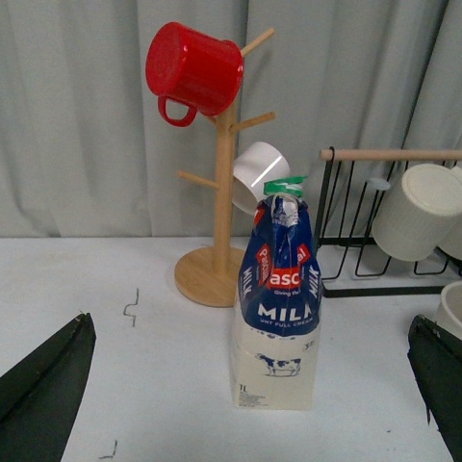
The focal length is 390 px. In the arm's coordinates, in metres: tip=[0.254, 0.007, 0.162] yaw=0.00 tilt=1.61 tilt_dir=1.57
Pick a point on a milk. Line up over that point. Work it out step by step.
Milk: pixel (276, 308)
Where the gripper would land: below the picture
Error right in the picture: about 0.043 m
Error up in the picture: about 0.144 m
Picture right, in the arm's axes = (cos(yaw), sin(yaw)) = (cos(0.00), sin(0.00)) = (1.000, 0.000)
Picture up, in the arm's axes = (-sin(yaw), cos(yaw)) = (0.000, 1.000)
Move = error right * picture right + error up * picture up = 0.043 * (1.000, 0.000) + 0.144 * (0.000, 1.000) = (0.043, 0.144) m
New position = tip + move = (0.254, 0.007) + (0.043, 0.144) = (0.297, 0.151) m
Length of the move = sqrt(0.043^2 + 0.144^2) = 0.150 m
Lined up already (within 0.02 m)? 0.150 >= 0.02, so no
